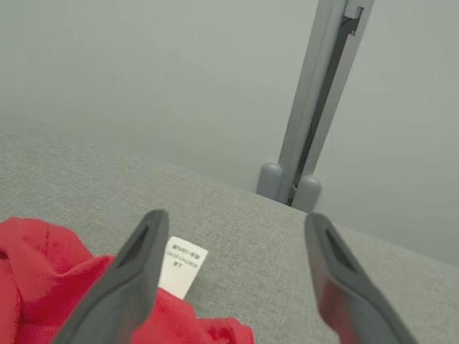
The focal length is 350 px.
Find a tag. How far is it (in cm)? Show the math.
Position in the image: (183, 266)
Opposite edges: (166, 291), (190, 242)
Span in pixels = sqrt((190 - 166)**2 + (291 - 242)**2) = 55 px
Actual span ~ 3.1 cm
Distance from the camera = focal length * actual span / span in pixels = 350 * 3.1 / 55 = 19.7 cm
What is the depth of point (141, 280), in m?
0.081
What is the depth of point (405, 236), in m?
0.574
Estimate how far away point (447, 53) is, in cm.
41.8
